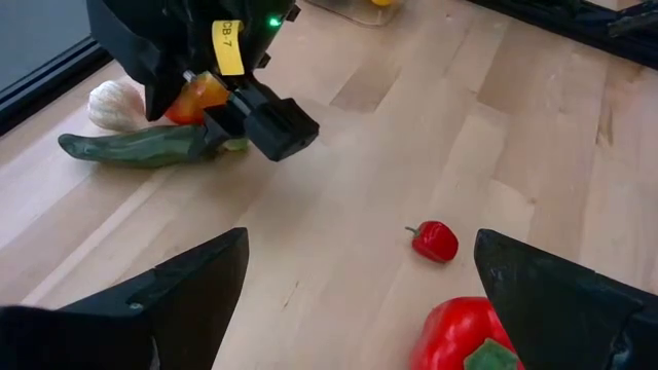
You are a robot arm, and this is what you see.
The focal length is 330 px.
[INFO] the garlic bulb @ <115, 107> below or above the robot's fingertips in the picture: above
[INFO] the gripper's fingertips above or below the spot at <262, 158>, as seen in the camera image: below
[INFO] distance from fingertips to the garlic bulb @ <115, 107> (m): 0.29
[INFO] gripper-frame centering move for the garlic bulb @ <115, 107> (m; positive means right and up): (-0.21, 0.02)
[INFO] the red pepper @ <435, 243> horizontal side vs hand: right
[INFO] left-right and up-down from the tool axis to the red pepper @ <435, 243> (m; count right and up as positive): (0.07, -0.08)
